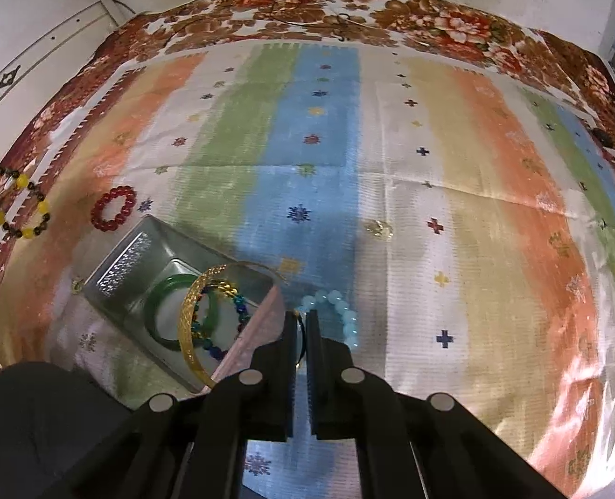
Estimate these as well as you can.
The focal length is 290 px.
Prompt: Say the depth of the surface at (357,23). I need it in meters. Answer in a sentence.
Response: The surface at (357,23) lies at roughly 0.601 m from the camera.

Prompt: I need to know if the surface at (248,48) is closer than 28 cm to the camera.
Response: no

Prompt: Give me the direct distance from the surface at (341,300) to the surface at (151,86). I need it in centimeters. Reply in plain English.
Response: Straight-line distance, the surface at (341,300) to the surface at (151,86): 58.5 cm.

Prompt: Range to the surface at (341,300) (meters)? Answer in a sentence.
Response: In camera coordinates, the surface at (341,300) has a depth of 0.240 m.

